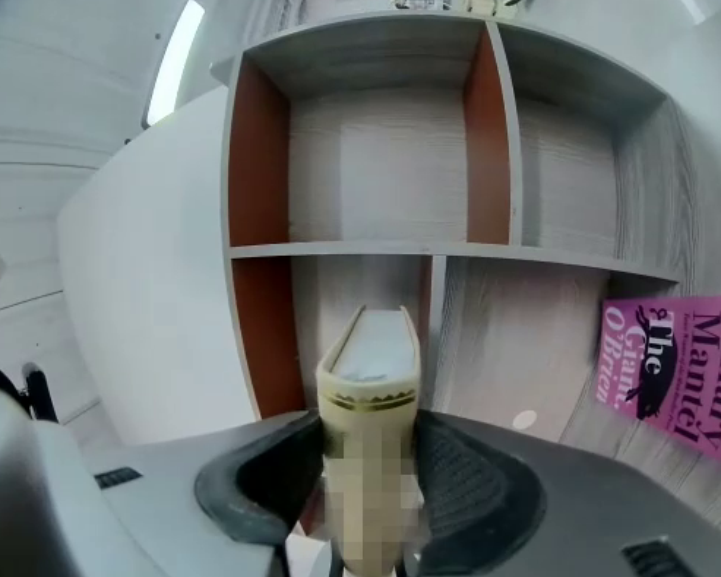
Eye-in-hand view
Is the surface at (x=511, y=449) nearer to the point the photo was taken from than the surface at (x=388, y=200)?
A) Yes
B) No
A
how far away is the surface at (x=211, y=145) from the surface at (x=511, y=449)
A) 55.2 centimeters
B) 109.6 centimeters
C) 217.6 centimeters
A
Is the surface at (x=196, y=199) nearer to the camera than the surface at (x=337, y=203), or the other way round?
A) the surface at (x=196, y=199)
B) the surface at (x=337, y=203)
B
which is nearer, the surface at (x=514, y=272) or the surface at (x=195, y=320)
A) the surface at (x=514, y=272)
B) the surface at (x=195, y=320)
A
How far from the surface at (x=388, y=200) is the surface at (x=337, y=203)?
A) 3.5 centimeters
B) 7.4 centimeters
C) 1.7 centimeters
B
Please determine how far apart the surface at (x=514, y=272) and the surface at (x=195, y=320) are.
A) 61.1 centimeters
B) 33.3 centimeters
A
